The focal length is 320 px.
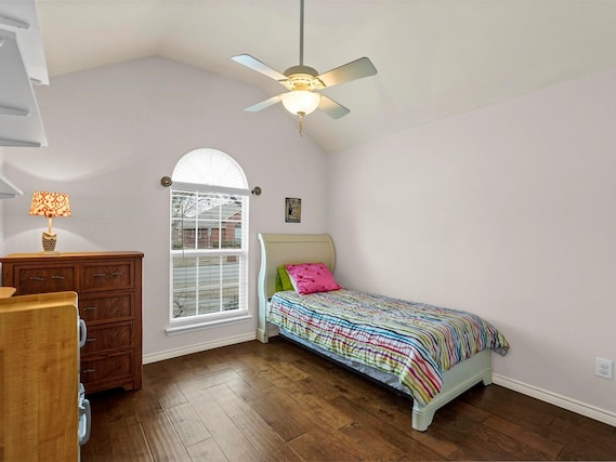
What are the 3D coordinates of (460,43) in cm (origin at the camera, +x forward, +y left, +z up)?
(248, -117, 144)

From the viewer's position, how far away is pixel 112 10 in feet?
6.73

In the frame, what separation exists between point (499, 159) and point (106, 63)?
3564 millimetres

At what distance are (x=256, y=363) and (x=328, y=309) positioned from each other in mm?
918

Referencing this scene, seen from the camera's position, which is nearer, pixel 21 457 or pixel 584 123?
pixel 21 457

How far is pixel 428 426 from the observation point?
2.16 meters

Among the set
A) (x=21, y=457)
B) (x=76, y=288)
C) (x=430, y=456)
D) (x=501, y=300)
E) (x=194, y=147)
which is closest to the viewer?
(x=21, y=457)

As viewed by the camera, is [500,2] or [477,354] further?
[477,354]

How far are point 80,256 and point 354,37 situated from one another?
108 inches

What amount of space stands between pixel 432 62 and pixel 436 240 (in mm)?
1630

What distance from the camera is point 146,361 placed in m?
3.10

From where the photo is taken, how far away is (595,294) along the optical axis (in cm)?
231

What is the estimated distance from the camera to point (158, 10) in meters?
2.32

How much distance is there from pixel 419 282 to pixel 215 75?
315 centimetres

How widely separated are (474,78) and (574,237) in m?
1.48

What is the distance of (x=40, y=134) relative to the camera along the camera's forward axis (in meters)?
1.38

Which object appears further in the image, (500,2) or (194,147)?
(194,147)

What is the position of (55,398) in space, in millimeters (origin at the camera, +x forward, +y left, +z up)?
(1077, 847, -564)

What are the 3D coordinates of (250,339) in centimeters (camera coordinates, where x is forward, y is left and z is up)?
(383, 68, -129)

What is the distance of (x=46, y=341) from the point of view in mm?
1068

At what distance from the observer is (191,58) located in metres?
3.22

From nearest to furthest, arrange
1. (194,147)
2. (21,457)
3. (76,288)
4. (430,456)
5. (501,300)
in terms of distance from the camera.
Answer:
(21,457), (430,456), (76,288), (501,300), (194,147)

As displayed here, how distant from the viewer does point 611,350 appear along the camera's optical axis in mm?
2253
